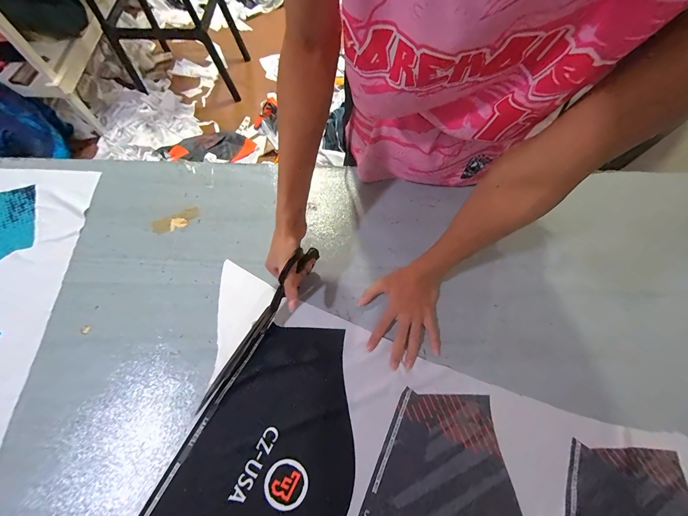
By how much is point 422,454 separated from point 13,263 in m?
0.763

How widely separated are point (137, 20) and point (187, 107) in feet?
2.609

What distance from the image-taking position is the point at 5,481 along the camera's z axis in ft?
1.359

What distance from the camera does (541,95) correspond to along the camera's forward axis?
9.50 inches

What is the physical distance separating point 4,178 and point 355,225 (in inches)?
28.21

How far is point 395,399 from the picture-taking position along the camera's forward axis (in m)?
0.467

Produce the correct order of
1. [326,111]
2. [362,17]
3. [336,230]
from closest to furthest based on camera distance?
1. [362,17]
2. [326,111]
3. [336,230]

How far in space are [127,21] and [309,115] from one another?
2.242 meters

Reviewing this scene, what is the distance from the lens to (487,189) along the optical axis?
1.123 ft

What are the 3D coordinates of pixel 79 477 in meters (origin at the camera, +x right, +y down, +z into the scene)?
(-0.378, 0.313, 0.426)

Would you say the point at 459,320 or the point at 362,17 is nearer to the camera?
the point at 362,17

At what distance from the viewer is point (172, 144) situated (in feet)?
4.899

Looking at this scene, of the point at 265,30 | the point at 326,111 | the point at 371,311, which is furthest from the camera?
the point at 265,30

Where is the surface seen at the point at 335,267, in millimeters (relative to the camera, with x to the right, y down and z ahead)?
(-16, 17, 555)

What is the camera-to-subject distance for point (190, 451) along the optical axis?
437mm

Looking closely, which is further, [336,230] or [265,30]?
[265,30]

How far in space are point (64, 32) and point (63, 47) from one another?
71 millimetres

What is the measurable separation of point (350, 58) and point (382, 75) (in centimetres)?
3.4

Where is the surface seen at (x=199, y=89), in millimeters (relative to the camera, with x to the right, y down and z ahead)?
(-813, -949, 1678)

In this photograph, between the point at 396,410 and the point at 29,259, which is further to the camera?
the point at 29,259

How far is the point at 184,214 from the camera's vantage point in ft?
1.918

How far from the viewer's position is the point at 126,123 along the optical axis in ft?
4.836

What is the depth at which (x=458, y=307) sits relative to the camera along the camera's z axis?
54.1 centimetres
